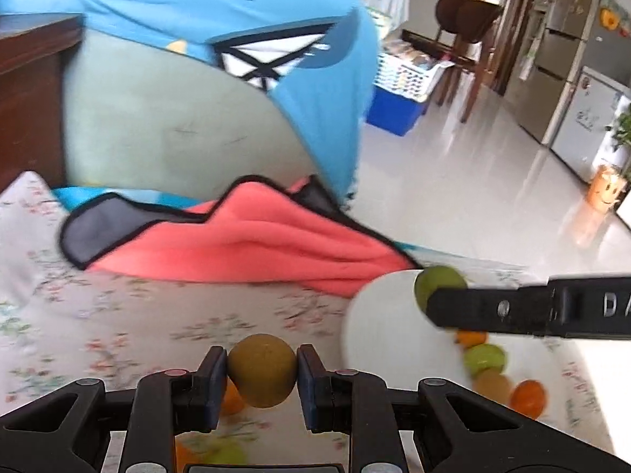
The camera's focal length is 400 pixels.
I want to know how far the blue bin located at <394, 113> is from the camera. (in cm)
Roughly 162.3 cm

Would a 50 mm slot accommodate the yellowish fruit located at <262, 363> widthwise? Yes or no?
Yes

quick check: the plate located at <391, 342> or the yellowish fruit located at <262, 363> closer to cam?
The yellowish fruit

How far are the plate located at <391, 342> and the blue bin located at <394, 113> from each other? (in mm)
Roughly 1578 mm

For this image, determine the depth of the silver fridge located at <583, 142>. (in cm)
Roughly 194.4 cm

